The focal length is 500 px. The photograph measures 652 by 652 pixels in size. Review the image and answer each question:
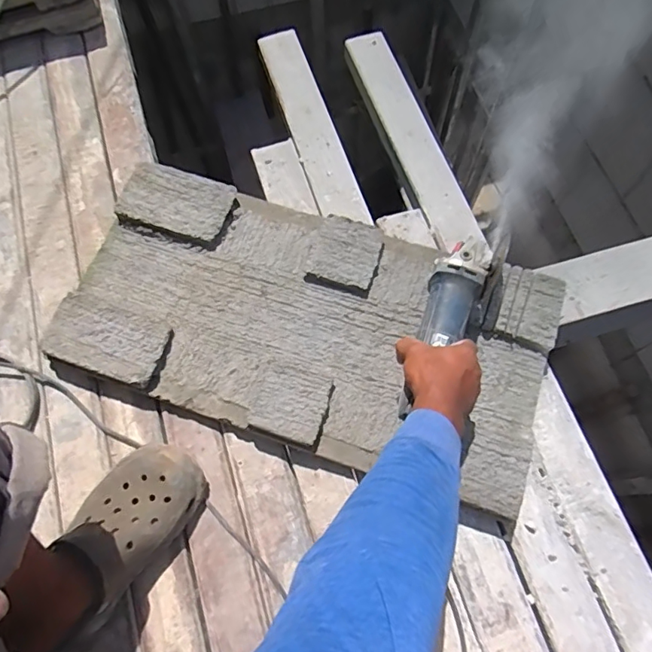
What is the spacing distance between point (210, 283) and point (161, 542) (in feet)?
1.197

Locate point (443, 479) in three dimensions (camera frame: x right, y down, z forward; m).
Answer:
(0.101, 0.132, 0.433)

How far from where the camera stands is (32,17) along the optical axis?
949 mm

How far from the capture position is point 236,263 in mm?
780

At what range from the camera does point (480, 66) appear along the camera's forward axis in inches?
34.26

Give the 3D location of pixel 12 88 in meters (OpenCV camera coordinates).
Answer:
(-0.597, -0.452, 0.958)

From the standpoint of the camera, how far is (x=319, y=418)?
0.677m

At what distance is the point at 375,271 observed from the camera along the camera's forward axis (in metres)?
0.757

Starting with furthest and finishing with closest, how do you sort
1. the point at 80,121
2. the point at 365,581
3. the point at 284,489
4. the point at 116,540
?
the point at 80,121 > the point at 284,489 > the point at 116,540 > the point at 365,581

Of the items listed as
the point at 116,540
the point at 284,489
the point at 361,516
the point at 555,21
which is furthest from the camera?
the point at 555,21

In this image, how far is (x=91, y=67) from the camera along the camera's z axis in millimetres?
966

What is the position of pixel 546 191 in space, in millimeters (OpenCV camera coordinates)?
(968, -589, 2206)

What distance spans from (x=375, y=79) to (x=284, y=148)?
0.240m

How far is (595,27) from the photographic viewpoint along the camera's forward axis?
2.456ft

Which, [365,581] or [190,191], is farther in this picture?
[190,191]

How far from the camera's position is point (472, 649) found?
0.619m

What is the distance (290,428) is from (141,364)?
9.19 inches

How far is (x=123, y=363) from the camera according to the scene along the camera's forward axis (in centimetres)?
71.1

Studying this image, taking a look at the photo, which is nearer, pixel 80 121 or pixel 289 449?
pixel 289 449

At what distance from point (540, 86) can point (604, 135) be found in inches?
51.32

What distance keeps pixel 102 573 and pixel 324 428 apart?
313mm

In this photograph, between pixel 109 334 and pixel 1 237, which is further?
pixel 1 237

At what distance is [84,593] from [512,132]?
2.823 ft
